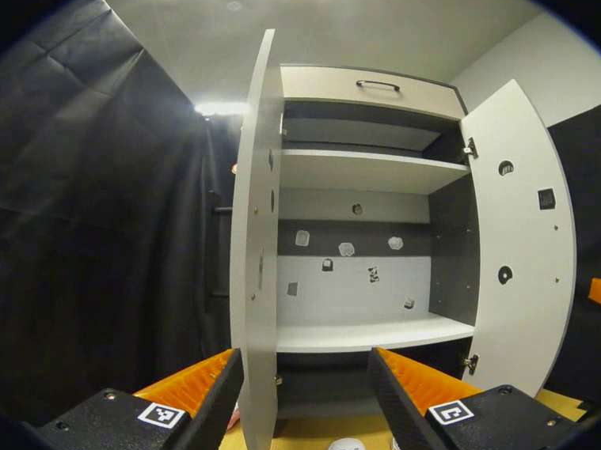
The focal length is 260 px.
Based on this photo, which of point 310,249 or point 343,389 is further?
point 310,249

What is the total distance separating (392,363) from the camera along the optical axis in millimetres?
118

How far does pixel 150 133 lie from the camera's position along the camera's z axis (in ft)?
2.225

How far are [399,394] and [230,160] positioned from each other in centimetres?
108.9

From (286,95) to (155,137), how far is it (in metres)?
0.483

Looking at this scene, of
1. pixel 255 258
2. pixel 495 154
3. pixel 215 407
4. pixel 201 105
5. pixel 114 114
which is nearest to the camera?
pixel 215 407

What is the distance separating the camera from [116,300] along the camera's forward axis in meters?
0.526

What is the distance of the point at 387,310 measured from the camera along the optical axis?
67.2 centimetres

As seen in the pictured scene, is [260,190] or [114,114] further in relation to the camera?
[114,114]

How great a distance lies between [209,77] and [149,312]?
4.377 feet

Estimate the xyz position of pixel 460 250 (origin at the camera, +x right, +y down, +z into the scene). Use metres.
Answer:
(0.397, 0.066, 0.536)

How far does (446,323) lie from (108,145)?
1005mm

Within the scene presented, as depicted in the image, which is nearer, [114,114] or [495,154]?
[495,154]

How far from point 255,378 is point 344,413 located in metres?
0.357

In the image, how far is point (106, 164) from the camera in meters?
0.487

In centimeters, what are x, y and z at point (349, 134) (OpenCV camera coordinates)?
(14.3, -30.5, 69.1)

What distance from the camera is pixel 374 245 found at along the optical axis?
2.294 ft

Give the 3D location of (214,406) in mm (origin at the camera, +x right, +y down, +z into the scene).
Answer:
(-38, 90, 79)

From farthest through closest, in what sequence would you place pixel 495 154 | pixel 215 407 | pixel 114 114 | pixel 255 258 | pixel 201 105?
1. pixel 201 105
2. pixel 114 114
3. pixel 495 154
4. pixel 255 258
5. pixel 215 407

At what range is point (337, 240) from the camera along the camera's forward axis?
0.702m

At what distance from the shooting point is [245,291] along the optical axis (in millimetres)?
205

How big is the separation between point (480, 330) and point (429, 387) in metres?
0.488

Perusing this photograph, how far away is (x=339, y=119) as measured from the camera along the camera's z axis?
0.618m
